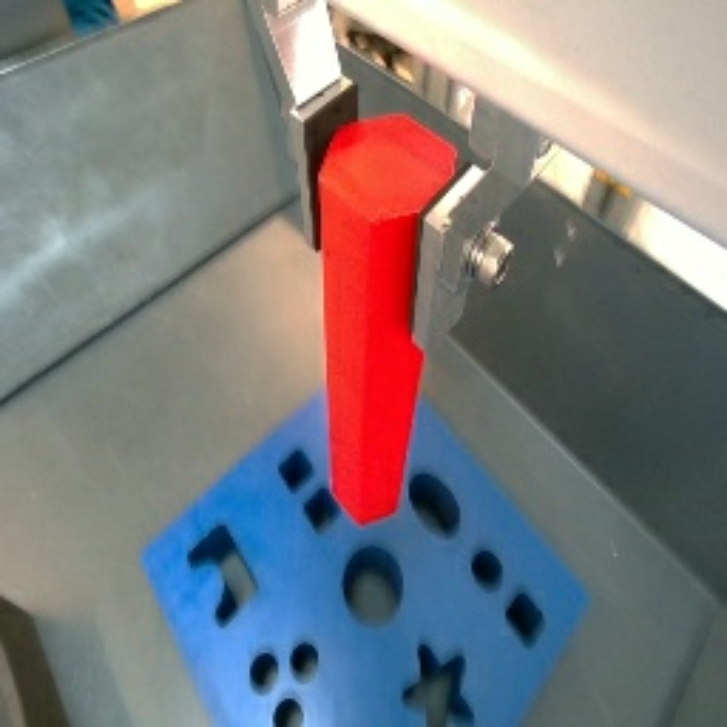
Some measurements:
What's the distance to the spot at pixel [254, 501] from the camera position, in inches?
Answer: 13.3 inches
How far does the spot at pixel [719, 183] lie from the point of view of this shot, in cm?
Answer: 6.3 centimeters
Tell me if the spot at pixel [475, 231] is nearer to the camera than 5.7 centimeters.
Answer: no
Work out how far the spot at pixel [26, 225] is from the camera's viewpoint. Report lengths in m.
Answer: 0.414 meters
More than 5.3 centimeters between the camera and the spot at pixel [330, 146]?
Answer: yes
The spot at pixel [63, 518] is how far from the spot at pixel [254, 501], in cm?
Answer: 18.3 centimeters
